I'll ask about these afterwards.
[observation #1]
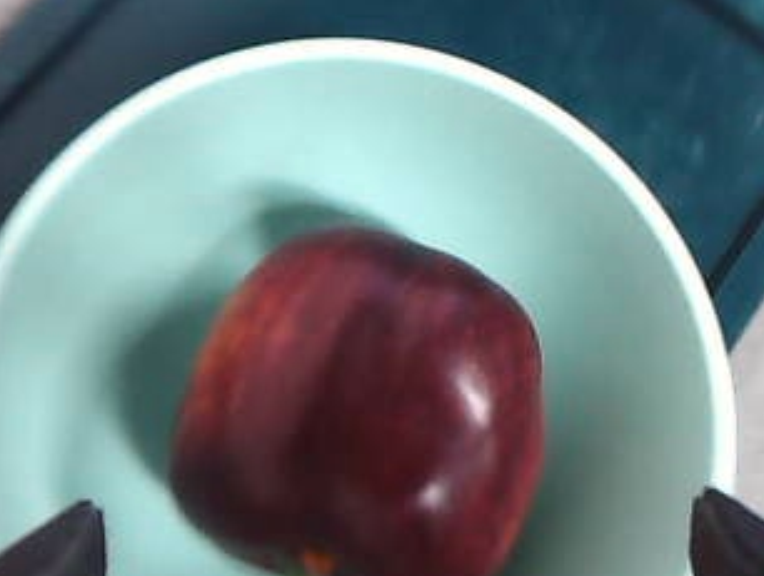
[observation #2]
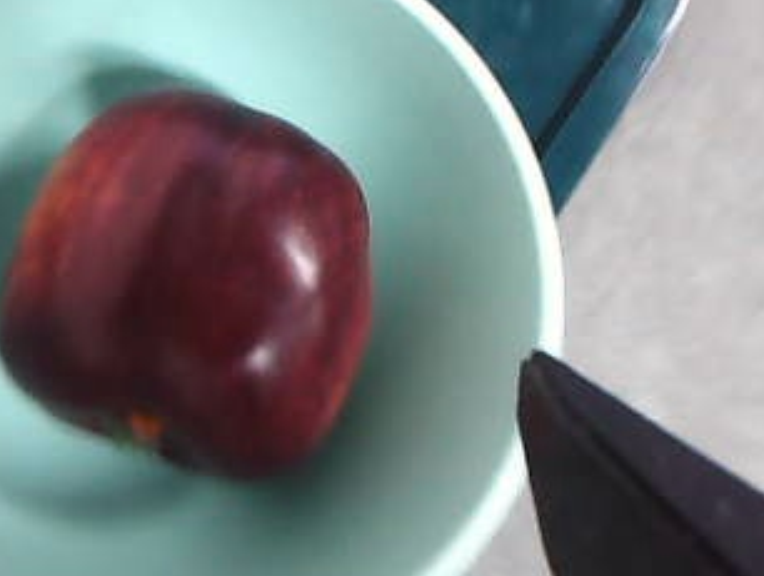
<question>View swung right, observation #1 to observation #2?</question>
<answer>yes</answer>
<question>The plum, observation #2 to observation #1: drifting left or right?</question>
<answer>right</answer>
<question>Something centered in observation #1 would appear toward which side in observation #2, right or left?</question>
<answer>left</answer>
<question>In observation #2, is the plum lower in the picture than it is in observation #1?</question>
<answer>no</answer>
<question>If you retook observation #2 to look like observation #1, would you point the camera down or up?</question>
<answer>up</answer>
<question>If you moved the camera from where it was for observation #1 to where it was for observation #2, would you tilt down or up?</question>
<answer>down</answer>
